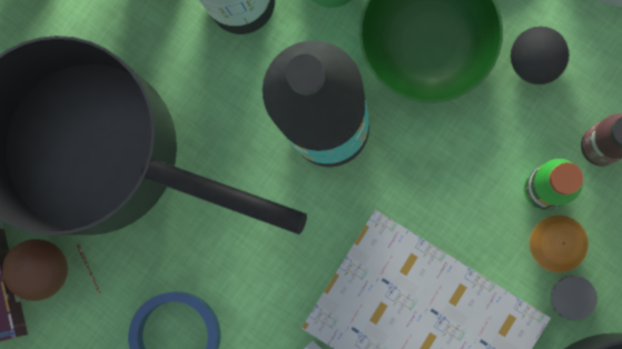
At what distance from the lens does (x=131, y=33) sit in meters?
1.106

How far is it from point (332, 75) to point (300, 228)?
0.191 meters

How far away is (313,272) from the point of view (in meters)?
1.065

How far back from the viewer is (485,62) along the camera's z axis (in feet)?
3.405

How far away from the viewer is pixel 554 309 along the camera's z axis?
103.7cm

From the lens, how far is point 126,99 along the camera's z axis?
1.096 metres

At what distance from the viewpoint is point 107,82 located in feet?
3.607

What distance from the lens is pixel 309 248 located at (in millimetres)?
1068

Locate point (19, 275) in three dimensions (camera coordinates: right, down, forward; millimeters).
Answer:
(-302, 105, 1024)

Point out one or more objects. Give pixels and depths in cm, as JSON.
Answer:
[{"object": "ball", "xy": [540, 55], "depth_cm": 100.5}, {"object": "bottle", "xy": [553, 185], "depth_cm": 91.6}]

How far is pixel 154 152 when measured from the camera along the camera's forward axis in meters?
0.981

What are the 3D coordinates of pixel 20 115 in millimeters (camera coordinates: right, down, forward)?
(-323, -66, 1104)
